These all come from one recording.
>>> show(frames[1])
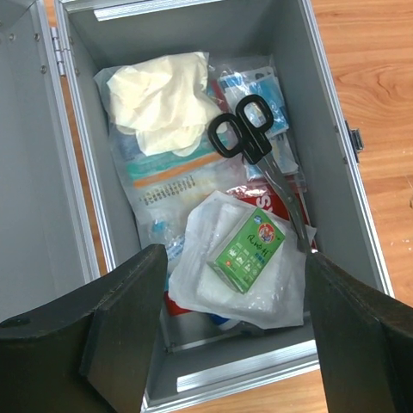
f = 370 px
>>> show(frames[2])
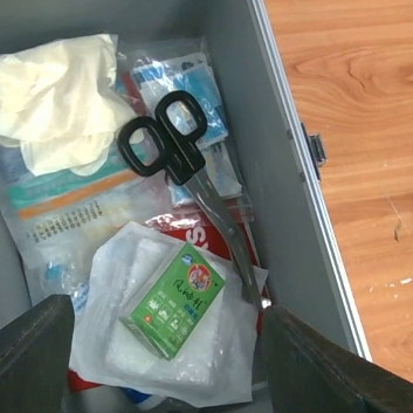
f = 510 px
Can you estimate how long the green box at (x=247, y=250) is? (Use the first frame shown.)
About 2.3 inches

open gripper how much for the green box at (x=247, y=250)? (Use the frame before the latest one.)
About 1.3 inches

